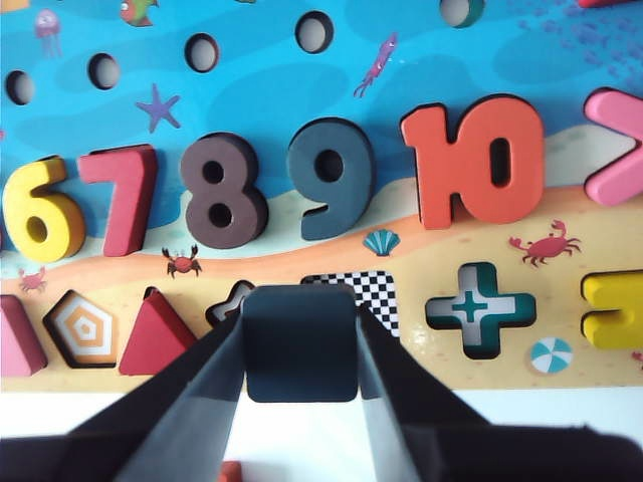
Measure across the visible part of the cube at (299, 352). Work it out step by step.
Physical size ≈ 3.1 cm
Endpoints: (298, 286), (301, 402)
Size in the image = √((301 - 298)² + (402 - 286)²) = 116 px
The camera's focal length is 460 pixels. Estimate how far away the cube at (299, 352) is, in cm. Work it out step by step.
Distance = focal length · physical size / size in the image = 460 · 3.1 / 116 = 12.3 cm
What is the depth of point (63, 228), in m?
0.17
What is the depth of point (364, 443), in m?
0.18
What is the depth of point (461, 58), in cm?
14.1
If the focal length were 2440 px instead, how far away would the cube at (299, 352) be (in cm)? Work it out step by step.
Distance = focal length · physical size / size in the image = 2440 · 3.1 / 116 = 65.2 cm
